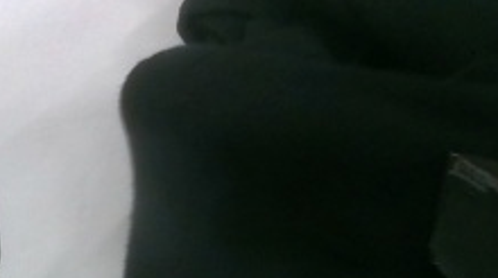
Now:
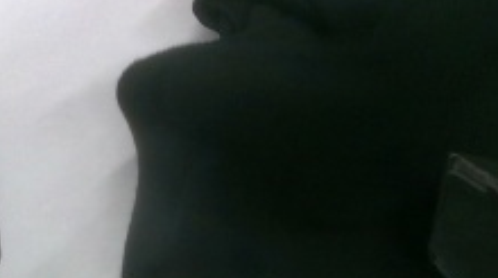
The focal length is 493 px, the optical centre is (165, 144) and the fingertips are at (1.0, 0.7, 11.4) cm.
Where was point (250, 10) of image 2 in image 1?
[243, 24]
